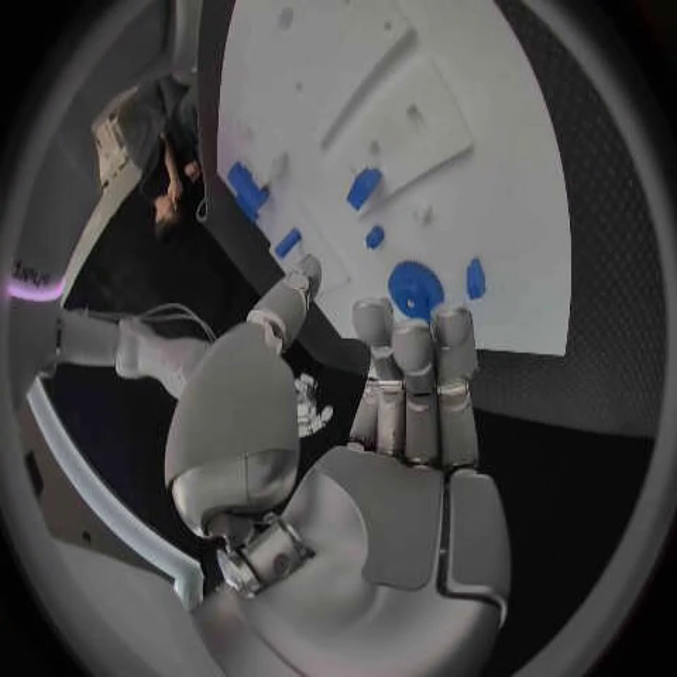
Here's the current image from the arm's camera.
Quick check: how far is the spot at [501, 268] from the spot at [334, 123], in cm?
=> 16.2 centimetres
Where in the image do you see the gear, and how far from the camera (in cm)?
=> [413, 287], 17.9 centimetres
Where in the image do you see a small blue peg, and how far from the camera (in cm)?
=> [474, 277], 12.5 centimetres
